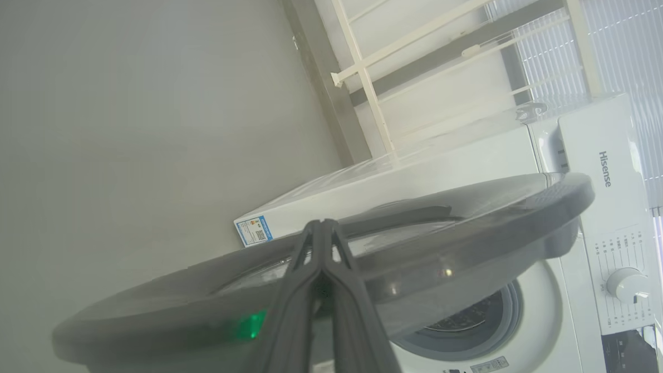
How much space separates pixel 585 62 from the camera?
0.95m

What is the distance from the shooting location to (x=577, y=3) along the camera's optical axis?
88.8cm

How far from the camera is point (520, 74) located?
3.448ft

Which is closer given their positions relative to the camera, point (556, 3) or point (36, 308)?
point (36, 308)

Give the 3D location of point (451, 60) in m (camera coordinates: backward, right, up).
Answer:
(-1.126, 0.498, 0.518)

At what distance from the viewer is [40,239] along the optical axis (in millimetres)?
429

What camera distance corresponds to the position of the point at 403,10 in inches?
42.64

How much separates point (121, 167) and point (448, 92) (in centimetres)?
118.1

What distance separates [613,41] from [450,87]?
1.807ft

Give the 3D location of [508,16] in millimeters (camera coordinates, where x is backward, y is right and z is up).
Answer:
(-1010, 665, 637)

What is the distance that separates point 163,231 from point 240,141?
402 mm

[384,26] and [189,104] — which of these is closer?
[189,104]

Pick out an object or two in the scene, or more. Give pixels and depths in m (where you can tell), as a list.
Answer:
- door (446, 234)
- cream railing (364, 67): 1.184 m

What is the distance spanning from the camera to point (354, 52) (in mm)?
1189

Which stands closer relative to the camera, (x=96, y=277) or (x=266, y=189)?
(x=96, y=277)

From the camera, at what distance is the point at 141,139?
64.4 cm

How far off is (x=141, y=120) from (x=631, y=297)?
1.05 metres

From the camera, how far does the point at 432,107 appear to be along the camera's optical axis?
1208 mm
